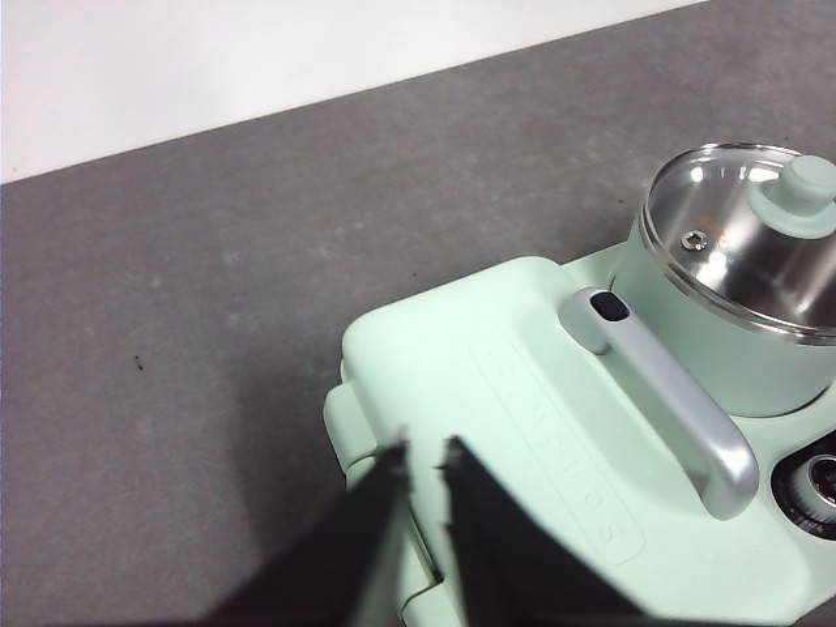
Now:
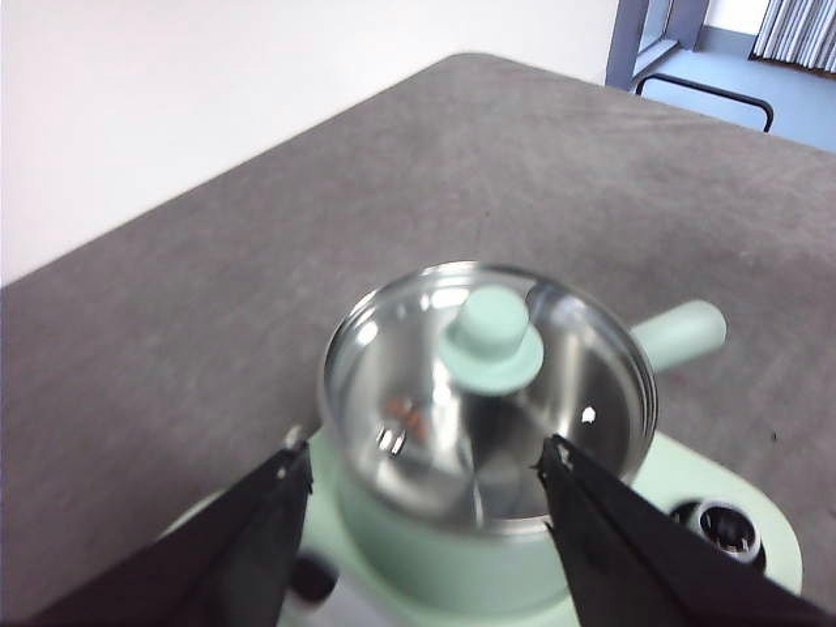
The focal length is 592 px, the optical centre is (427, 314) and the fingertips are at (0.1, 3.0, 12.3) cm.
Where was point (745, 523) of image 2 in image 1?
out of view
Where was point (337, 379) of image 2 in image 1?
[661, 192]
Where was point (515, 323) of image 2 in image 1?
[831, 187]
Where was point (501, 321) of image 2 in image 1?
[819, 182]
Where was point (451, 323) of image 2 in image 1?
[766, 181]
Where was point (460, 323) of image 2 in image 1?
[781, 178]
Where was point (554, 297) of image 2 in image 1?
out of view
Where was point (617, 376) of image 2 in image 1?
out of view
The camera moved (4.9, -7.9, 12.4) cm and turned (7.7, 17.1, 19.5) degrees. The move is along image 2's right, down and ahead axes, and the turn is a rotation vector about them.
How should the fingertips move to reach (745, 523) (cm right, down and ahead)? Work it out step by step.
In image 1: out of view, so can't triangulate
Estimated depth ≈ 31.2 cm
Right of the camera ≈ 16.6 cm
Down from the camera ≈ 10.9 cm
From the fingertips = (right, down, depth) − fingertips = (16.6, 10.9, 31.2) − (0.1, 3.0, 12.3) = (16.5, 7.9, 18.9) cm
Between the fingers? no
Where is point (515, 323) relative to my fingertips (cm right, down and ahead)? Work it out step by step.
In image 1: (831, 187)
Lens distortion: small
Corrected for the turn = (831, 187) rotated by (-7.7, -17.1, -19.5) degrees = (565, 198)
Disparity in y = 198 − 323 = -125 px
Pixels from centre = 198 − 314 = -116 px
Depth = (focal length × move down − pixels from centre × move ahead) / disparity = (592 × (-7.9) − (-116) × 12.4) / (-125) = (-4676.8 − (-1438.4)) / (-125) = -3238.4 / (-125) = 25.9 cm
Right of the camera = (x − centre x) × depth / focal length = (515 − 427) × 25.9 / 592 = 3.8 cm
Down from the camera = (y − centre y) × depth / focal length = (323 − 314) × 25.9 / 592 = 0.4 cm
From the fingertips = (right, down, depth) − fingertips = (3.8, 0.4, 25.9) − (0.1, 3.0, 12.3) = (3.7, -2.6, 13.6) cm
Between the fingers? no
